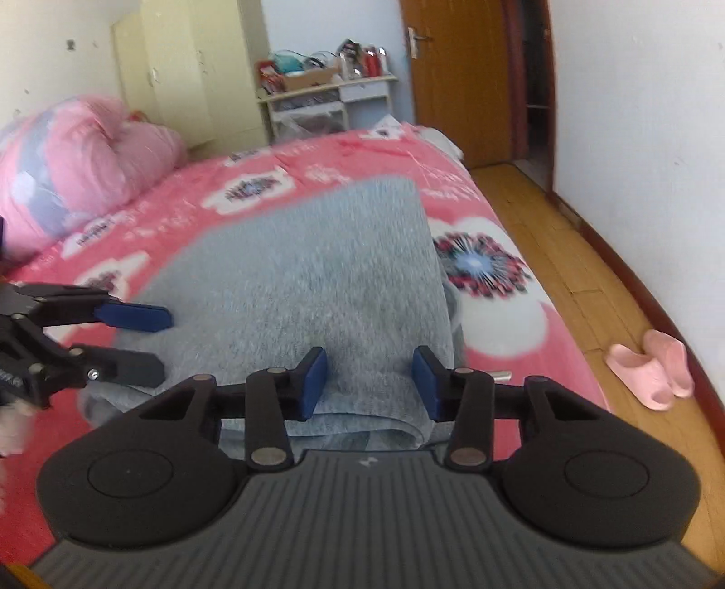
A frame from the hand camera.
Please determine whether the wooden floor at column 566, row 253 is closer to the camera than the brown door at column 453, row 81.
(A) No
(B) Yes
B
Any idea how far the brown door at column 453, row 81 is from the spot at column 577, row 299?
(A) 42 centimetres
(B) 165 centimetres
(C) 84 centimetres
B
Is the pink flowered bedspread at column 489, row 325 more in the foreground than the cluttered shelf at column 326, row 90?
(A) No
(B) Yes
B
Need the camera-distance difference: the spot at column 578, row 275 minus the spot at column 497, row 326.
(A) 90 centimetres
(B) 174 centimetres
A
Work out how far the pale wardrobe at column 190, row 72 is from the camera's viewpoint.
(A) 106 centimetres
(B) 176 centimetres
B
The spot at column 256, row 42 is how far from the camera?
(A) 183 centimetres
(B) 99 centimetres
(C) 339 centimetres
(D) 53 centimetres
A
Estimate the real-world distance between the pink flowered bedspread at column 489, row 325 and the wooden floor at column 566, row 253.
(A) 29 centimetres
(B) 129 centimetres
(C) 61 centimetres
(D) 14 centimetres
B
